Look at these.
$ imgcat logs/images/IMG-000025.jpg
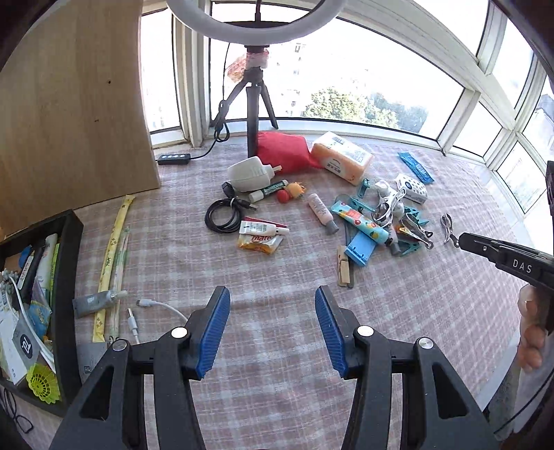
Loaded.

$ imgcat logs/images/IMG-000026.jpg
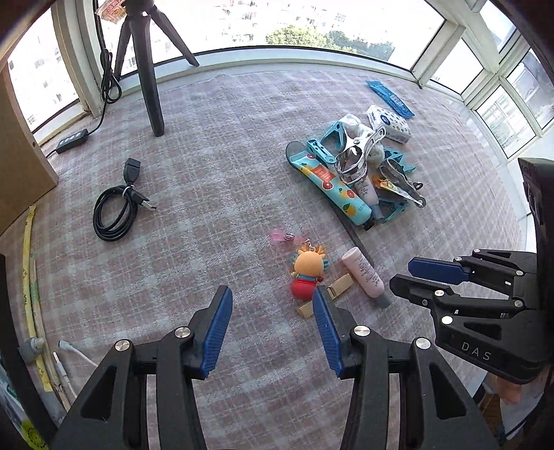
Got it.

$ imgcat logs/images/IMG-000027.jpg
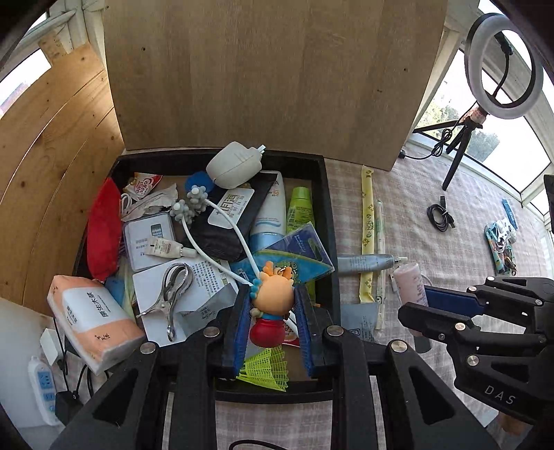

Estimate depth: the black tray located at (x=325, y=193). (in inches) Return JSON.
{"value_in": 10.8}
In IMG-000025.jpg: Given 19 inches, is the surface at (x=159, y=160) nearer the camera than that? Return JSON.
{"value": true}
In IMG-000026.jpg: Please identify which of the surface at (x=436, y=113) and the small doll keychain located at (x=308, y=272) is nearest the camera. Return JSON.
{"value": "small doll keychain located at (x=308, y=272)"}
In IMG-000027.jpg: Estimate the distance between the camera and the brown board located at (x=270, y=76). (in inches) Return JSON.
{"value_in": 9.9}
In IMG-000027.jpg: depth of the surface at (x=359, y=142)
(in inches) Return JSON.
{"value_in": 13.0}
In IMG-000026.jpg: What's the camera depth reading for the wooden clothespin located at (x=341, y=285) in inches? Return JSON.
{"value_in": 7.3}
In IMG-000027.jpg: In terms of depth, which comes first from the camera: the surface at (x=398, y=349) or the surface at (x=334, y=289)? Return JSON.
{"value": "surface at (x=398, y=349)"}
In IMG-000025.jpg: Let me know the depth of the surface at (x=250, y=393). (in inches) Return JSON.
{"value_in": 7.5}
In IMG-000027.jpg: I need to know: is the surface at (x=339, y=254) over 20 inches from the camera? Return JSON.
{"value": false}
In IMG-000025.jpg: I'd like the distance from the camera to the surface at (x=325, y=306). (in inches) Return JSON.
{"value_in": 3.6}
